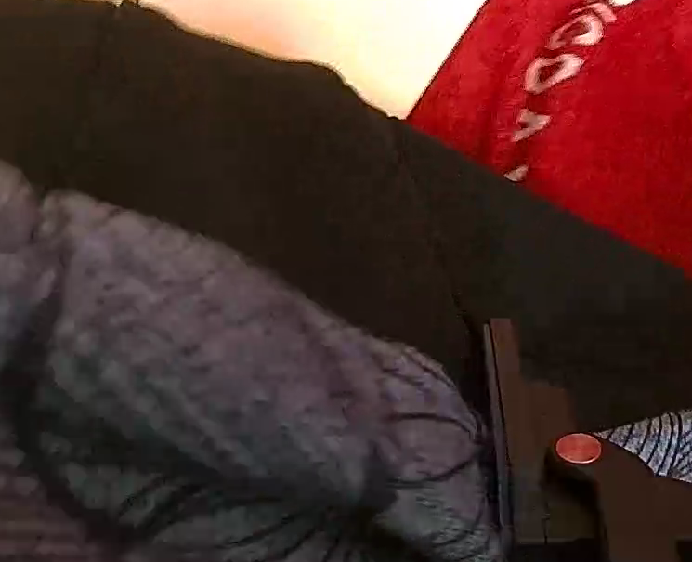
How far away does pixel (564,105) sit from the point where this was shot? A rough figure will do. Answer in a sentence.
The camera sees pixel (564,105) at a depth of 10 inches.
How far away does pixel (675,220) sit from the point where this was shot? A rough figure will do. Answer in a sentence.
The camera sees pixel (675,220) at a depth of 10 inches.
How far away does pixel (609,136) sit from the point where this was shot? A rough figure will do. Answer in a sentence.
The camera sees pixel (609,136) at a depth of 10 inches.
How far away does pixel (612,137) sit from the point where this was shot? A rough figure will do. Answer in a sentence.
The camera sees pixel (612,137) at a depth of 10 inches.
How far away does pixel (464,98) sit from the point where this was shot? A rough figure will do. Answer in a sentence.
The camera sees pixel (464,98) at a depth of 10 inches.
How far away does pixel (565,165) sit from the point where this was shot? A rough figure will do. Answer in a sentence.
The camera sees pixel (565,165) at a depth of 10 inches.
Range to pixel (485,126)? A rough figure will do. Answer in a sentence.
Along the camera's viewing axis, pixel (485,126) is 10 inches out.
